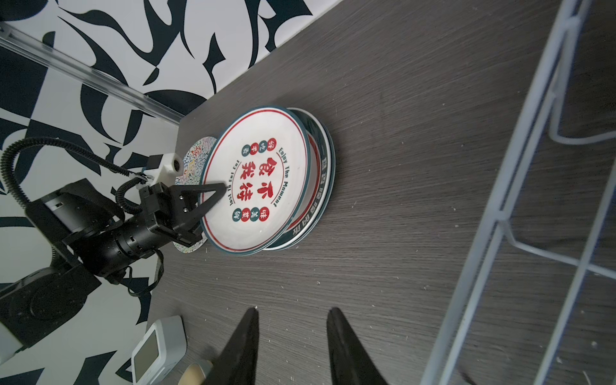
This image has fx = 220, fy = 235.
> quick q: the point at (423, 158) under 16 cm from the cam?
no
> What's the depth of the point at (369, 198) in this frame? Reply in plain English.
Around 25.1 cm.
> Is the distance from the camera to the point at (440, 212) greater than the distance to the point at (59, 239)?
no
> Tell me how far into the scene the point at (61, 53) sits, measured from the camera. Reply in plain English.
51.3 cm, roughly.
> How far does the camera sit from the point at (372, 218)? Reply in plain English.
24.4 cm.
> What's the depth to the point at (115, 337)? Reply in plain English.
About 55.6 cm from the camera.
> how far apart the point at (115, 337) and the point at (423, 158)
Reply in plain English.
I'd say 78.0 cm.
